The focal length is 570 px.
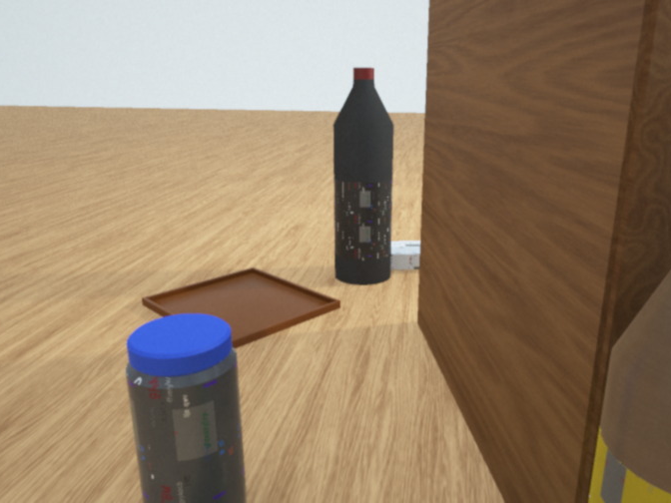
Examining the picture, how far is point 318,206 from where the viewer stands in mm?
1366

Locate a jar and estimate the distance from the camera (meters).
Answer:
[186,410], 0.342 meters

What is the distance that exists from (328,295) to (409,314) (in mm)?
117

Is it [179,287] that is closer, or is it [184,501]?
[184,501]

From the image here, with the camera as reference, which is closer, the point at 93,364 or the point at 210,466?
the point at 210,466

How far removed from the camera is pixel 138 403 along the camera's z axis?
34.7 cm

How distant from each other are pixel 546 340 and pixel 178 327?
0.751 ft

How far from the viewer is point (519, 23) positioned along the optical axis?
0.358 m

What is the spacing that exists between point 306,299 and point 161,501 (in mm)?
441

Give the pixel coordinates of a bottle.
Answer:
(362, 185)

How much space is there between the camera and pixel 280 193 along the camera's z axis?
151.8 centimetres

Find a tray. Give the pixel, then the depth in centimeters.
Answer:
[246, 303], 77.8 centimeters

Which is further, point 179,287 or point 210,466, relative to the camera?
point 179,287

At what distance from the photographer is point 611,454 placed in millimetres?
230

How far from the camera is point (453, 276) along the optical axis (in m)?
0.535

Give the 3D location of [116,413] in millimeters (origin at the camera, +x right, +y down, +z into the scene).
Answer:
(-202, 150, 537)

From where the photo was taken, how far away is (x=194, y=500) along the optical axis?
0.361 meters

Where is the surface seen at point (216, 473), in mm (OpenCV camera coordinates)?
(-75, 140, 363)

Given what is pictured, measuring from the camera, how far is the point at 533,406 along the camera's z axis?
0.353m

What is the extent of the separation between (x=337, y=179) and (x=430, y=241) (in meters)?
0.239
